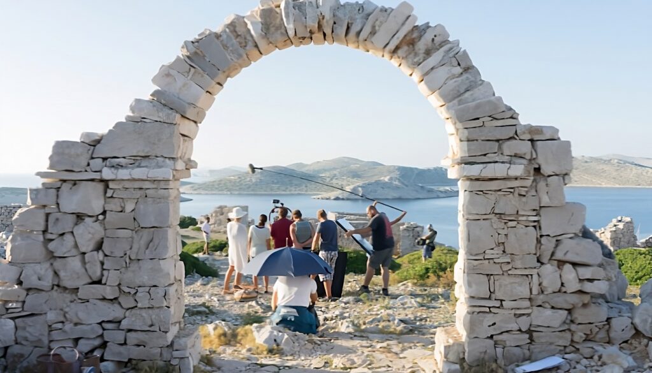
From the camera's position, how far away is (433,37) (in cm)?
548

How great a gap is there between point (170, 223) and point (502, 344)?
3788 millimetres

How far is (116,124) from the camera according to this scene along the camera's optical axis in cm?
557

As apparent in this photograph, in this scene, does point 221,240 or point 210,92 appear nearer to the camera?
point 210,92

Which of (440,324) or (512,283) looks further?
(440,324)

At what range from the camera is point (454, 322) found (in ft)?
25.6

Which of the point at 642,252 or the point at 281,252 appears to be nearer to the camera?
the point at 281,252

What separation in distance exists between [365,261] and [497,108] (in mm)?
7387

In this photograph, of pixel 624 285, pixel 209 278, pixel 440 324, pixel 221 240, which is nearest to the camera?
pixel 624 285

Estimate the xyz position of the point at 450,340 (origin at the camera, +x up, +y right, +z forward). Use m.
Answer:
(-1.67, 1.35, 5.58)

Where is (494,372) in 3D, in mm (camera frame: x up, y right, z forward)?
(-1910, 1736, 5293)

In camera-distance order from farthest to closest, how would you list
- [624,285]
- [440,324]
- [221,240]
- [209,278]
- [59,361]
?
[221,240]
[209,278]
[440,324]
[624,285]
[59,361]

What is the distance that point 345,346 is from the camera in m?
6.58

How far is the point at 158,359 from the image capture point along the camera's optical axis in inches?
218

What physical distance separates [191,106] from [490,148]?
3.25 meters

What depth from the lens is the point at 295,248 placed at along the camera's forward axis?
6910 mm

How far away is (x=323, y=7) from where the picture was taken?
18.2 feet

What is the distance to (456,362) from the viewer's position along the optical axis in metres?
5.49

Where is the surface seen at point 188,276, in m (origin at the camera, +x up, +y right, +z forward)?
(-1.95, -3.00, 11.16)

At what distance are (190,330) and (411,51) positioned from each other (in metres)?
4.01

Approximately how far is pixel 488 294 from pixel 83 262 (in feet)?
14.3

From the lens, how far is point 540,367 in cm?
516

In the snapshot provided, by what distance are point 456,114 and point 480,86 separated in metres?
0.39
